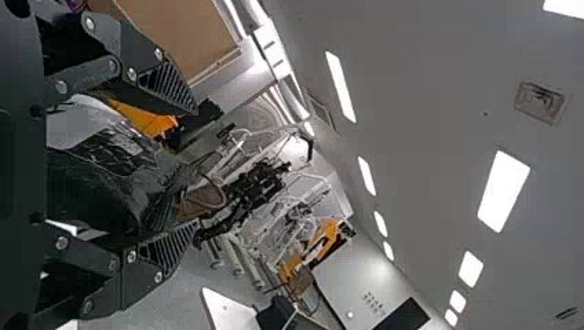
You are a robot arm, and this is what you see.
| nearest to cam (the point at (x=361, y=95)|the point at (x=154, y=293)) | the point at (x=154, y=293) |
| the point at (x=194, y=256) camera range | 3.07 m |
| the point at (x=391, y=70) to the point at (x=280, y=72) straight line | 2.67 m |
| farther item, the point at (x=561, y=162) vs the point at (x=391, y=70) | the point at (x=391, y=70) |
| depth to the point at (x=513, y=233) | 3.07 m |
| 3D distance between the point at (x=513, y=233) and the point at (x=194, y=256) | 3.29 m |
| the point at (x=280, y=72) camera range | 5.31 m |
